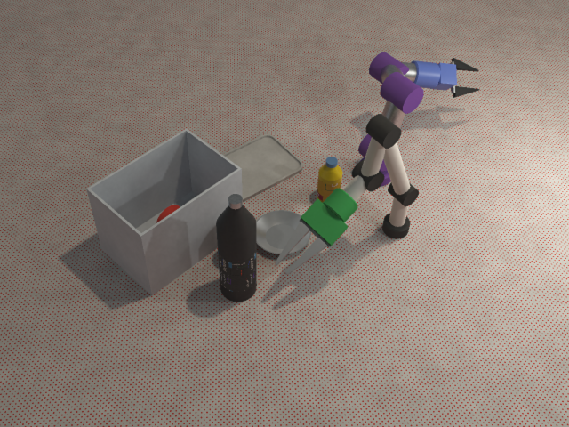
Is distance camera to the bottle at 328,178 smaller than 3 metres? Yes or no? Yes
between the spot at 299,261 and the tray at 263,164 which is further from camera tray at 263,164
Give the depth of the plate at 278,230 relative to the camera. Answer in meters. 1.89
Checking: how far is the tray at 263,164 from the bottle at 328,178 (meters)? 0.25
